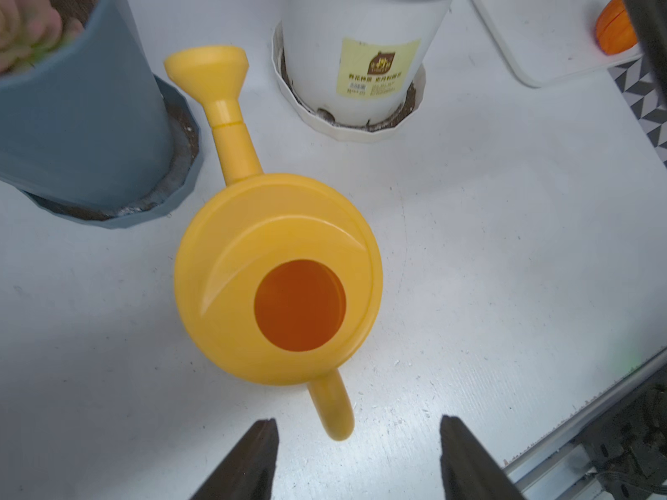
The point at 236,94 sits 15.3 cm from the camera.
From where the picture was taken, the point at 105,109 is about 14.5 cm away.
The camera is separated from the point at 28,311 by 20.5 cm.
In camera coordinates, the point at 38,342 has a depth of 20.1 cm.
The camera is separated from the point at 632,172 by 40.3 cm.
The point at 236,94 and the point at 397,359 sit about 23.0 cm from each other.
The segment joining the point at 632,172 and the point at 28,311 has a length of 69.4 cm.
